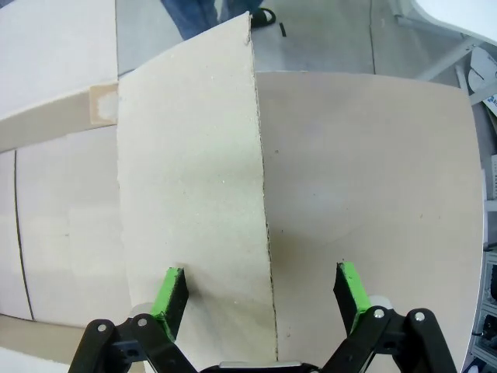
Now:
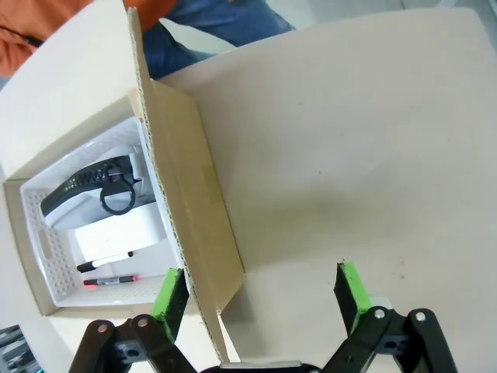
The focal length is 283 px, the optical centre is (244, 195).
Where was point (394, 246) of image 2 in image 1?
[377, 288]
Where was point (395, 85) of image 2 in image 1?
[399, 119]
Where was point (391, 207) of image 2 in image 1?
[379, 247]
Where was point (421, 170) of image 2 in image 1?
[414, 212]
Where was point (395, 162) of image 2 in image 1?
[389, 201]
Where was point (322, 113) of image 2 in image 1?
[319, 137]
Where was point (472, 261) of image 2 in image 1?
[452, 308]
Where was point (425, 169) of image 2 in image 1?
[418, 210]
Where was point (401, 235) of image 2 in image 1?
[386, 278]
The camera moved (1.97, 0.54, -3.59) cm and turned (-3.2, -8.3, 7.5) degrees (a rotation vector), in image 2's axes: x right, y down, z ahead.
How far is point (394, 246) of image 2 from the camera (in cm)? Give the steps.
Match in image 1: (377, 288)
Lens distortion: too large to triangulate
Estimated depth ≈ 27.6 cm
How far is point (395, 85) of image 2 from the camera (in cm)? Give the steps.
Match in image 1: (399, 119)
Lens distortion: too large to triangulate
Estimated depth ≈ 26.8 cm
